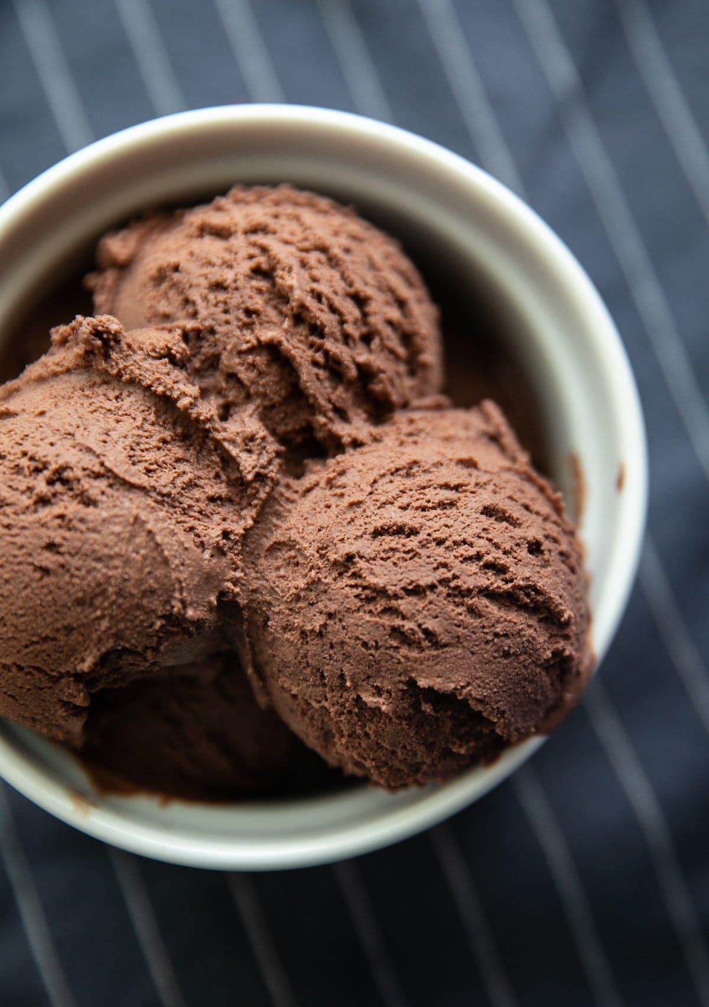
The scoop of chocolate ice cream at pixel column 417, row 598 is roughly 2.0 inches across.
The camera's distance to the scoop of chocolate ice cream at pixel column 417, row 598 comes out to 5.9 inches.
